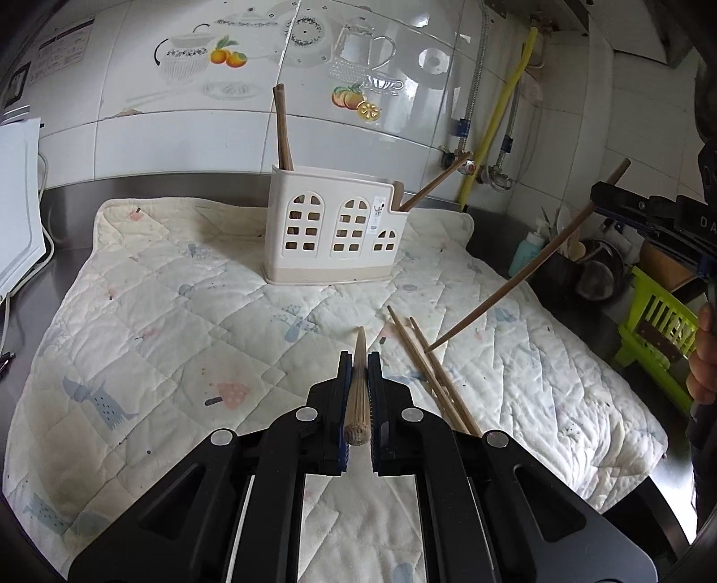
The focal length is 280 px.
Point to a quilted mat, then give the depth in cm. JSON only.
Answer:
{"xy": [179, 314], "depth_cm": 24.3}

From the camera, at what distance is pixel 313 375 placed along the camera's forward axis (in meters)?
0.226

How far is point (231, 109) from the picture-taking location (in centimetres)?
34.3

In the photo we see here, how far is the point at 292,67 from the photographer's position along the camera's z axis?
339 mm

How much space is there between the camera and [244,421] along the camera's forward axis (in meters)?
0.169

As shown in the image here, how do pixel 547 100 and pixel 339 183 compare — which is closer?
pixel 339 183

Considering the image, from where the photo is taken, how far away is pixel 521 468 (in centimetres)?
5.0

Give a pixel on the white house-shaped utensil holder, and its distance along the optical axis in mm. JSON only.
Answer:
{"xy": [336, 229], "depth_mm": 335}

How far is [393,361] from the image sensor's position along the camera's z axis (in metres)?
0.264

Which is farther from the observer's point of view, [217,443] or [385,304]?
[385,304]

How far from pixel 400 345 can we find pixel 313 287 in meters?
0.136

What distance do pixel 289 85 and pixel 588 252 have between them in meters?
0.739

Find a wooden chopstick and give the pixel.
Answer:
[359, 395]

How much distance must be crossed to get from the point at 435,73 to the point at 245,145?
40.3 centimetres

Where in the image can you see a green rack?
(633, 345)

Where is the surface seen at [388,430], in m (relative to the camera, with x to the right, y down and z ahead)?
(0.008, 0.042, 0.075)

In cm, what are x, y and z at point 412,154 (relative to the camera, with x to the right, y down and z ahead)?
(10.3, -27.9, 51.4)

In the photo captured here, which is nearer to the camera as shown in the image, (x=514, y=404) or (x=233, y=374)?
(x=233, y=374)

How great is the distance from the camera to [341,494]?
0.460 ft

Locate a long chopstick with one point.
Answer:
(516,278)

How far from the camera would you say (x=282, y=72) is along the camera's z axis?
0.338 m

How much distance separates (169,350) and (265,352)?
3.65 inches
